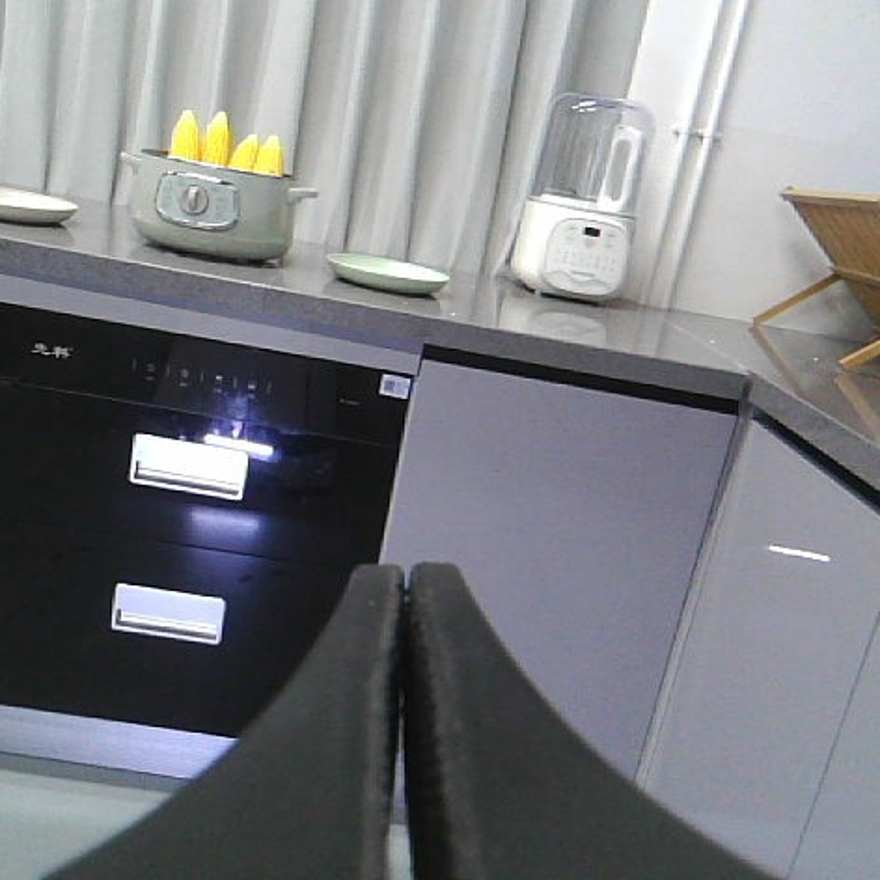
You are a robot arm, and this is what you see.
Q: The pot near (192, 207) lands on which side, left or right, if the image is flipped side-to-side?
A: right
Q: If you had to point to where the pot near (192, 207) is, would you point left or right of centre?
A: left
